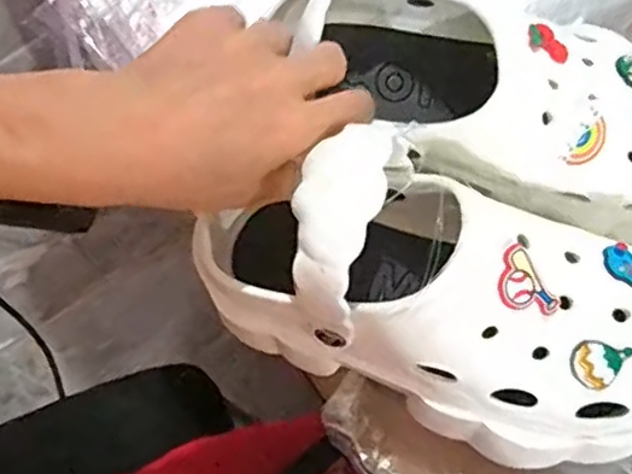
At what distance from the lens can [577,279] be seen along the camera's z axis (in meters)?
0.332

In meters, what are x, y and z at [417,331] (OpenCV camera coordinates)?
(0.047, 0.043, 0.317)

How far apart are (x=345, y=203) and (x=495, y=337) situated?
0.100 m

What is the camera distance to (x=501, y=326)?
1.057 ft

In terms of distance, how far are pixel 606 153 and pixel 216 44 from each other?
208 millimetres

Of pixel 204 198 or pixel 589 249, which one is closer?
pixel 204 198

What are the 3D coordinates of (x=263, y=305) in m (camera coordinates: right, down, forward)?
(-0.025, 0.034, 0.342)

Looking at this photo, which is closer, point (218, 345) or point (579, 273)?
point (579, 273)

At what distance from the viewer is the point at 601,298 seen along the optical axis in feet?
1.083

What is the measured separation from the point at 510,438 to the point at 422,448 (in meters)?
0.056

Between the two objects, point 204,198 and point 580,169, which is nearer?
point 204,198

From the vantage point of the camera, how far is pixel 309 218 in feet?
0.970

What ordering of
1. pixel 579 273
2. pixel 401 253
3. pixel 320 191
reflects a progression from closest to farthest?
pixel 320 191 → pixel 579 273 → pixel 401 253

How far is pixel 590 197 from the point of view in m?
0.372

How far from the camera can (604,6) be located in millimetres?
468

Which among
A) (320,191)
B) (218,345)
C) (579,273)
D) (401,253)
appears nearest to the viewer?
(320,191)

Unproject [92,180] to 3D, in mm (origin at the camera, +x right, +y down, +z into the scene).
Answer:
(-87, -22, 283)

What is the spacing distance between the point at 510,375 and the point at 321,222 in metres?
0.123

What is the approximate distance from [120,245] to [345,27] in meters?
0.879

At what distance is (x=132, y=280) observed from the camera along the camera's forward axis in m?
1.199

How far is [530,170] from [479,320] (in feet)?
0.305

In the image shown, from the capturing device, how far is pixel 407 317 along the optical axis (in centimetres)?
31.5

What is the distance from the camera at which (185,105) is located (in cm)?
28.6
